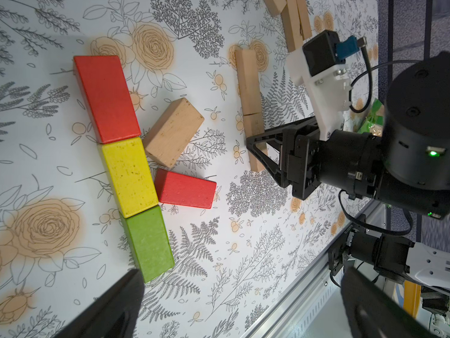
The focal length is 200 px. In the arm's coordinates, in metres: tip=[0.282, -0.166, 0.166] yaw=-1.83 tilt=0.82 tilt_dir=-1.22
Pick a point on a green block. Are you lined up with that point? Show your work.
Green block: pixel (144, 226)
Going straight down, the gripper lands at: (154, 218)
Error right in the image: about -0.008 m
Error up in the image: about -0.005 m
Image right, in the arm's axes = (cos(yaw), sin(yaw)) = (cos(-1.83), sin(-1.83)) = (-0.256, -0.967)
Image up, in the arm's axes = (-sin(yaw), cos(yaw)) = (0.967, -0.256)
Move = error right * image right + error up * image up = -0.008 * (-0.256, -0.967) + (-0.005) * (0.967, -0.256) = (-0.003, 0.009) m
Target = tip + move = (0.282, -0.166) + (-0.003, 0.009) = (0.279, -0.157) m
Distance to move = sqrt((-0.003)^2 + 0.009^2) = 0.009 m
Lined up (within 0.02 m)? 0.009 < 0.02, so yes
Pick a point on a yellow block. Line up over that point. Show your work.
Yellow block: pixel (122, 154)
Going straight down, the gripper lands at: (154, 218)
Error right in the image: about -0.025 m
Error up in the image: about 0.054 m
Image right, in the arm's axes = (cos(yaw), sin(yaw)) = (cos(-1.83), sin(-1.83)) = (-0.256, -0.967)
Image up, in the arm's axes = (-sin(yaw), cos(yaw)) = (0.967, -0.256)
Move = error right * image right + error up * image up = -0.025 * (-0.256, -0.967) + 0.054 * (0.967, -0.256) = (0.059, 0.010) m
Target = tip + move = (0.282, -0.166) + (0.059, 0.010) = (0.341, -0.156) m
Distance to move = sqrt(0.059^2 + 0.010^2) = 0.060 m
Lined up before the move (within 0.02 m)? 0.060 >= 0.02, so no
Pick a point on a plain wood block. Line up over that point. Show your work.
Plain wood block: pixel (166, 139)
Going straight down, the gripper lands at: (154, 218)
Error right in the image: about 0.011 m
Error up in the image: about 0.067 m
Image right, in the arm's axes = (cos(yaw), sin(yaw)) = (cos(-1.83), sin(-1.83)) = (-0.256, -0.967)
Image up, in the arm's axes = (-sin(yaw), cos(yaw)) = (0.967, -0.256)
Move = error right * image right + error up * image up = 0.011 * (-0.256, -0.967) + 0.067 * (0.967, -0.256) = (0.062, -0.028) m
Target = tip + move = (0.282, -0.166) + (0.062, -0.028) = (0.344, -0.194) m
Distance to move = sqrt(0.062^2 + (-0.028)^2) = 0.068 m
Lined up before the move (within 0.02 m)? 0.068 >= 0.02, so no
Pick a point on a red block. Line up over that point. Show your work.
Red block: pixel (98, 70)
Going straight down, the gripper lands at: (154, 218)
Error right in the image: about -0.039 m
Error up in the image: about 0.113 m
Image right, in the arm's axes = (cos(yaw), sin(yaw)) = (cos(-1.83), sin(-1.83)) = (-0.256, -0.967)
Image up, in the arm's axes = (-sin(yaw), cos(yaw)) = (0.967, -0.256)
Move = error right * image right + error up * image up = -0.039 * (-0.256, -0.967) + 0.113 * (0.967, -0.256) = (0.119, 0.009) m
Target = tip + move = (0.282, -0.166) + (0.119, 0.009) = (0.401, -0.157) m
Distance to move = sqrt(0.119^2 + 0.009^2) = 0.119 m
Lined up before the move (within 0.02 m)? 0.119 >= 0.02, so no
